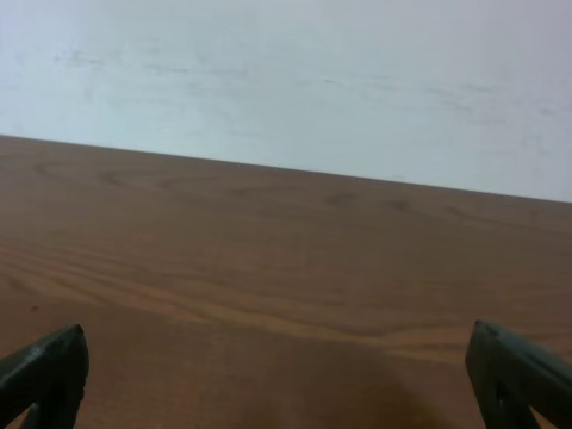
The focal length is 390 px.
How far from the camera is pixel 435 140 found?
21.96 inches

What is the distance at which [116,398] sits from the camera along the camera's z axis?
0.26 metres

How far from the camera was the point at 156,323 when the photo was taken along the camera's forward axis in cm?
32.1

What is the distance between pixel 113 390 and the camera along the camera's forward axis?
26.6cm

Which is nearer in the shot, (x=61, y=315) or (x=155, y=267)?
(x=61, y=315)

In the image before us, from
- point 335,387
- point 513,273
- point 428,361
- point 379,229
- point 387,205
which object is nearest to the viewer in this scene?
point 335,387

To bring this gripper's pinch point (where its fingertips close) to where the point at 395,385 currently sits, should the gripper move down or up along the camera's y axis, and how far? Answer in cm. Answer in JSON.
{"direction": "down", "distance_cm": 9.3}

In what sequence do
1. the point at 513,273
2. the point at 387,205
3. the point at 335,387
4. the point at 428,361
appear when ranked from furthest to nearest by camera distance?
the point at 387,205 → the point at 513,273 → the point at 428,361 → the point at 335,387

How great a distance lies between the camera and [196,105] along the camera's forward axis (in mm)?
586

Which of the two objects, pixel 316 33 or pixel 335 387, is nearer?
pixel 335 387

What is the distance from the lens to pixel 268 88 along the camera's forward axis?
557 millimetres

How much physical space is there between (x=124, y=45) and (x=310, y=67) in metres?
0.28

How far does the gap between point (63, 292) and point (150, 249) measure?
9.3 centimetres

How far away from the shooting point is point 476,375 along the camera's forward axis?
9.4cm

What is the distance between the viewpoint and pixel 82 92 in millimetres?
605

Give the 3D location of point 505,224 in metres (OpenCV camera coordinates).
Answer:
(0.288, 0.013, 0.514)

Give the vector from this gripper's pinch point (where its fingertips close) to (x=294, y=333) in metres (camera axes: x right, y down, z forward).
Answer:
(0.010, 0.065, 0.231)

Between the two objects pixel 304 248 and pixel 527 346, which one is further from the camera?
pixel 304 248

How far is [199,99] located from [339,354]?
429 mm

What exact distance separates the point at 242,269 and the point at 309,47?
321 millimetres

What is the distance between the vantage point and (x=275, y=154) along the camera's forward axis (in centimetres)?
60.3

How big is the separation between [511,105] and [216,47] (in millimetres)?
411

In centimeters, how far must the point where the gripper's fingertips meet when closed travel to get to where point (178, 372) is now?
22.0

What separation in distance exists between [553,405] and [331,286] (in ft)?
1.03

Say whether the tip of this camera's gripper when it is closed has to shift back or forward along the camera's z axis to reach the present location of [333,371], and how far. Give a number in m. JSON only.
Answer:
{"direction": "forward", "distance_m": 0.201}

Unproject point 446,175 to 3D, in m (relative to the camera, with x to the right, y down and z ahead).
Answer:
(0.238, -0.058, 0.582)

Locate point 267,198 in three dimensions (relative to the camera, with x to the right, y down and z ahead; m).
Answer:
(-0.026, -0.022, 0.529)
